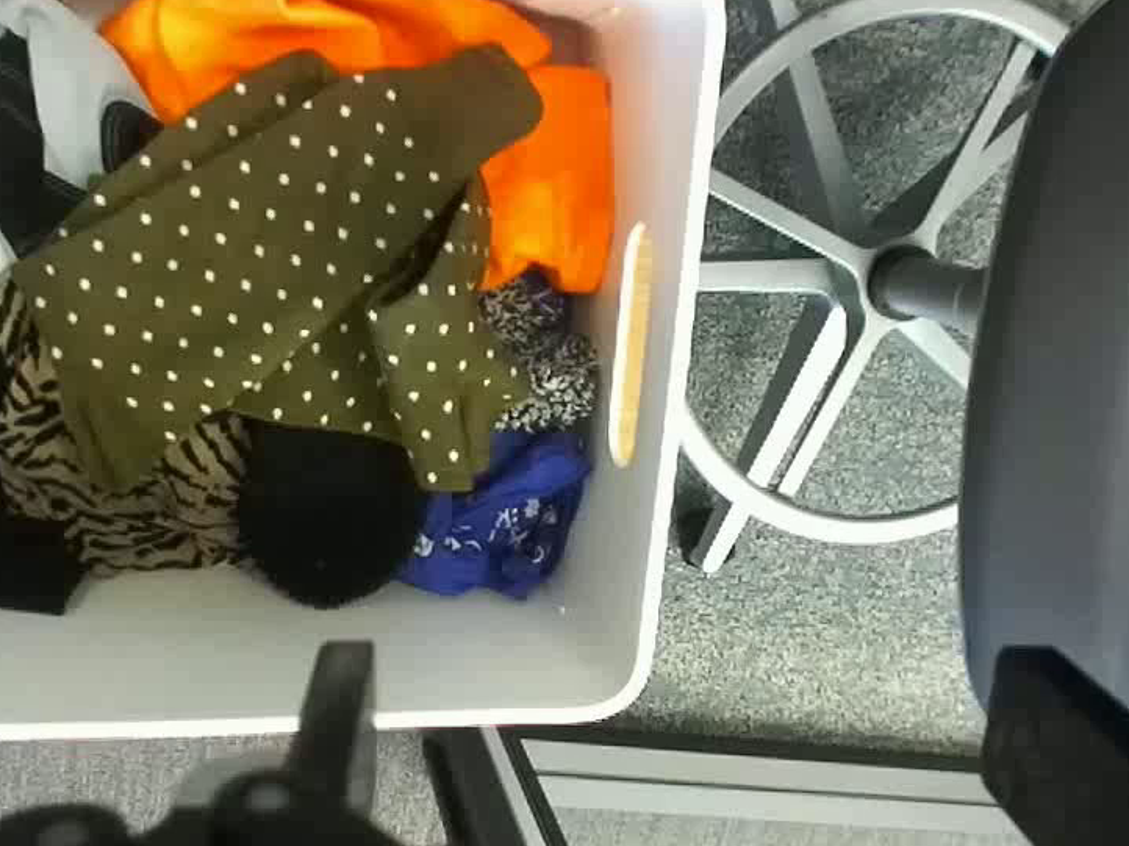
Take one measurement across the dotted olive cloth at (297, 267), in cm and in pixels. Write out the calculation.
Real size ≈ 17.9 cm
Edges: (16, 266), (482, 269)
Size in the image = sqrt((482 - 16)^2 + (269 - 266)^2) = 466 px
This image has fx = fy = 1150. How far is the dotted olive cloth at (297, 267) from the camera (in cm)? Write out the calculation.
Distance from the camera = focal length * real size / size in the image = 1150 * 17.9 / 466 = 44.2 cm
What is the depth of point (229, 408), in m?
0.467
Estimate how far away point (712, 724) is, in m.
1.447
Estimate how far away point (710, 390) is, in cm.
127.1
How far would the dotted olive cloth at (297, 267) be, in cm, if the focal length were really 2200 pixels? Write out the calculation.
Distance from the camera = focal length * real size / size in the image = 2200 * 17.9 / 466 = 84.5 cm
